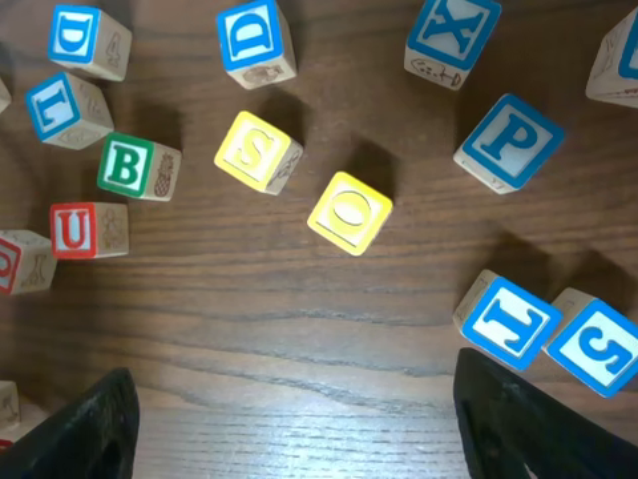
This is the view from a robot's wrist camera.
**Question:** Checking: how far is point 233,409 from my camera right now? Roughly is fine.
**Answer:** Looks like 0.24 m.

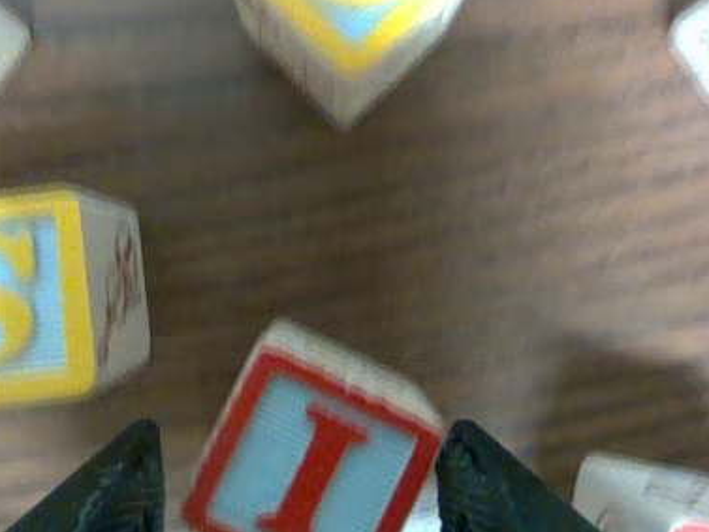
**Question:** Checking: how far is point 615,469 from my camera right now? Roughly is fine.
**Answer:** Looks like 0.11 m.

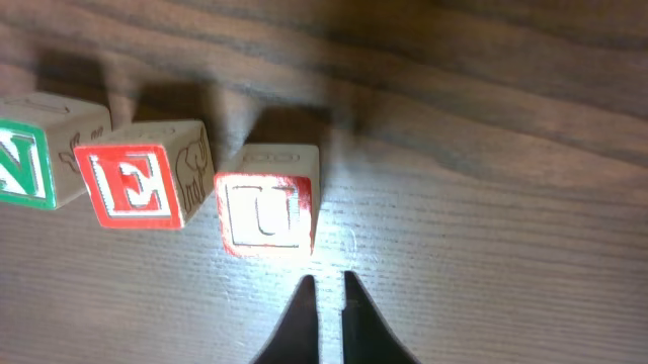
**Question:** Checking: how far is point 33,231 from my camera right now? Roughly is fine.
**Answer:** Looks like 0.15 m.

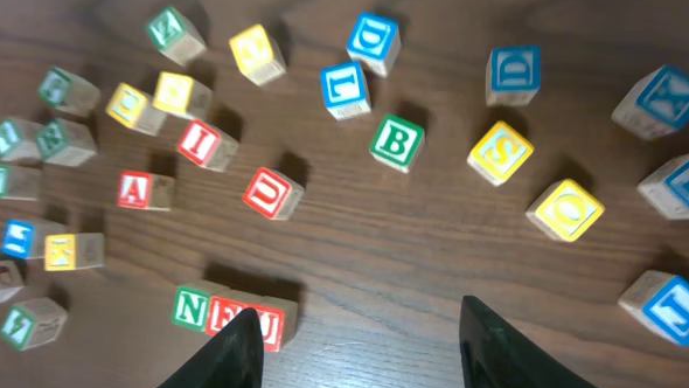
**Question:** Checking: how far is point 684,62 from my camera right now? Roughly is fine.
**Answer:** Looks like 0.25 m.

